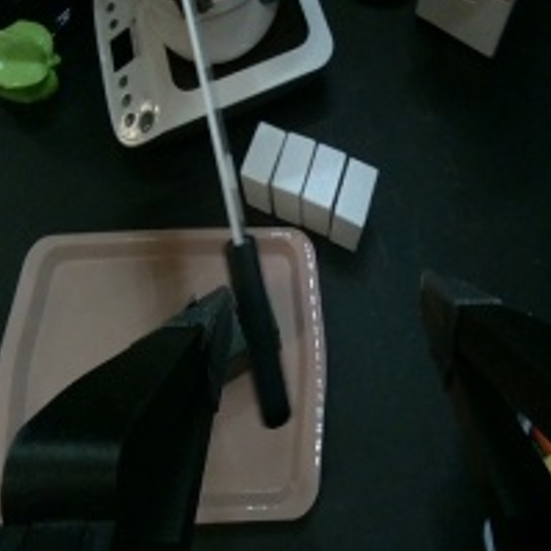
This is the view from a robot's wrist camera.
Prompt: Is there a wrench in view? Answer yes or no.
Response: no

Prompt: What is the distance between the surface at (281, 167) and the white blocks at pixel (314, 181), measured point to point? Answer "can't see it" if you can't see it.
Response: 0.026 metres

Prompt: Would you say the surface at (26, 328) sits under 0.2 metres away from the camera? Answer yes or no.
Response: no

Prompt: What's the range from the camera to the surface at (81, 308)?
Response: 0.338 metres

